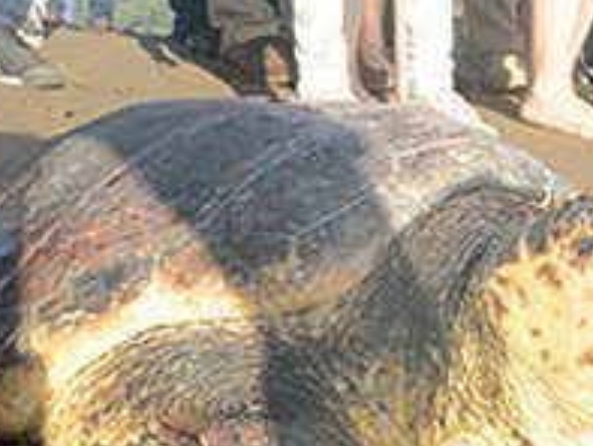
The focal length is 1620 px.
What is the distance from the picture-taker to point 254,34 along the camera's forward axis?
5.41 m

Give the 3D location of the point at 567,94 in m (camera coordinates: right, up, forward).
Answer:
(0.85, 0.40, 5.06)

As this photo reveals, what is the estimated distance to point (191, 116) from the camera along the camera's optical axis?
2311mm

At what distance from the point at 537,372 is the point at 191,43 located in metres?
4.92

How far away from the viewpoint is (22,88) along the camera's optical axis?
4.94 m

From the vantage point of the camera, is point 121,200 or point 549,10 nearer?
point 121,200

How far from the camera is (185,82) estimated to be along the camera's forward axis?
17.5ft

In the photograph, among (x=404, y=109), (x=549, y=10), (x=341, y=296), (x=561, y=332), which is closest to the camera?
(x=561, y=332)

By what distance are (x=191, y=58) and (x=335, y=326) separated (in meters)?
4.09

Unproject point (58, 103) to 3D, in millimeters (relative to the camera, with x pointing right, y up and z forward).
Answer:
(-659, 330, 4746)

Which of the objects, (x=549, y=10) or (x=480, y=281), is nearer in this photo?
(x=480, y=281)

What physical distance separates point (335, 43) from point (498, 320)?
2805 mm

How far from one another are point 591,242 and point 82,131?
1040 millimetres

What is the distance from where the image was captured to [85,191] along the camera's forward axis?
86.1 inches

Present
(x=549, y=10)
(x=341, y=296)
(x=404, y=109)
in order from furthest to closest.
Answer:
(x=549, y=10) > (x=404, y=109) > (x=341, y=296)

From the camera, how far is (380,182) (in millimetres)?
2015

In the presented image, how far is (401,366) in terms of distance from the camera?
180 centimetres

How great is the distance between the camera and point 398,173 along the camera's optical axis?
2029 mm

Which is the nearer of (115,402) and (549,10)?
(115,402)

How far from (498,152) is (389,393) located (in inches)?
18.0

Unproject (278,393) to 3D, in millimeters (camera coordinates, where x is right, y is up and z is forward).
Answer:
(-19, -185, 1777)

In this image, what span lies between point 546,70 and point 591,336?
138 inches

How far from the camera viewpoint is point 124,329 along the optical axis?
1947 mm
